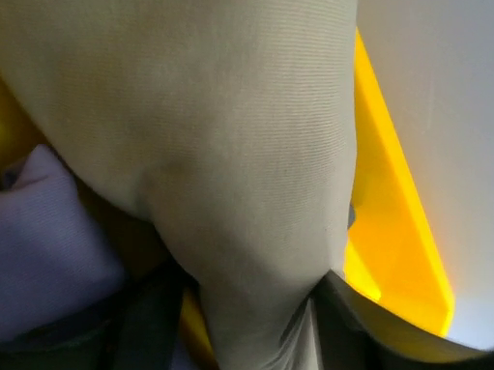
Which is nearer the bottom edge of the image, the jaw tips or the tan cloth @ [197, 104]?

the jaw tips

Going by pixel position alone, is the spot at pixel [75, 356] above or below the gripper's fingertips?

below

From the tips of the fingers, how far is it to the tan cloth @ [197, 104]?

about 3.1 inches

